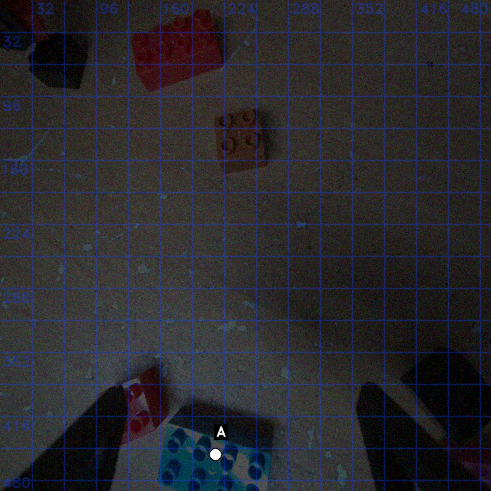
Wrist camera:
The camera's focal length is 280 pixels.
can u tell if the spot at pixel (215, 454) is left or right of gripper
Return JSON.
{"answer": "left"}
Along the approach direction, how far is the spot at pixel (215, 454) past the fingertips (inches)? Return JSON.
{"answer_in": 1.1}
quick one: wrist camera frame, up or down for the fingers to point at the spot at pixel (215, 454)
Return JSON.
{"answer": "down"}
